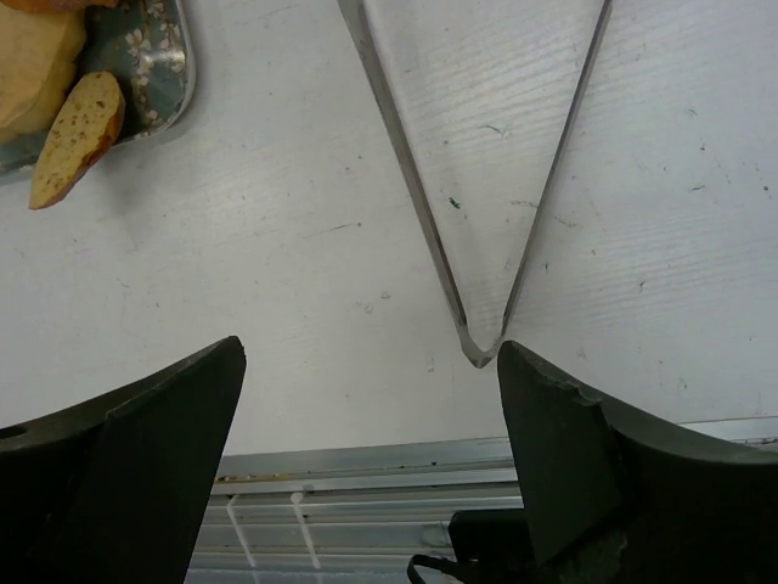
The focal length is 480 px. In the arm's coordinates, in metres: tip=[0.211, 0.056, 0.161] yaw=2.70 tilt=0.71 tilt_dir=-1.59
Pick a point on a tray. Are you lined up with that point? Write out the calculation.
Tray: at (136, 39)
Spot straight below the gripper: (462, 269)
Error right in the image ≈ -0.221 m
Error up in the image ≈ 0.140 m
Image right, in the arm's axes = (cos(yaw), sin(yaw)) = (cos(2.70), sin(2.70)) = (-0.904, 0.427)
Image up, in the arm's axes = (-sin(yaw), cos(yaw)) = (-0.427, -0.904)
Move = error right × image right + error up × image up = -0.221 × (-0.904, 0.427) + 0.140 × (-0.427, -0.904) = (0.140, -0.221) m
Target = tip + move = (0.211, 0.056) + (0.140, -0.221) = (0.351, -0.165) m
Distance to move = √(0.140² + (-0.221)²) = 0.262 m
Lined up (within 0.02 m)? 0.262 ≥ 0.02, so no
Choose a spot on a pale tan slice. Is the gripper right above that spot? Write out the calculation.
Pale tan slice: at (88, 124)
Spot straight below the gripper: (462, 269)
Error right in the image ≈ -0.231 m
Error up in the image ≈ 0.083 m
Image right, in the arm's axes = (cos(yaw), sin(yaw)) = (cos(2.70), sin(2.70)) = (-0.904, 0.427)
Image up, in the arm's axes = (-sin(yaw), cos(yaw)) = (-0.427, -0.904)
Move = error right × image right + error up × image up = -0.231 × (-0.904, 0.427) + 0.083 × (-0.427, -0.904) = (0.173, -0.174) m
Target = tip + move = (0.211, 0.056) + (0.173, -0.174) = (0.384, -0.118) m
Distance to move = √(0.173² + (-0.174)²) = 0.245 m
Lined up (within 0.02 m)? 0.245 ≥ 0.02, so no
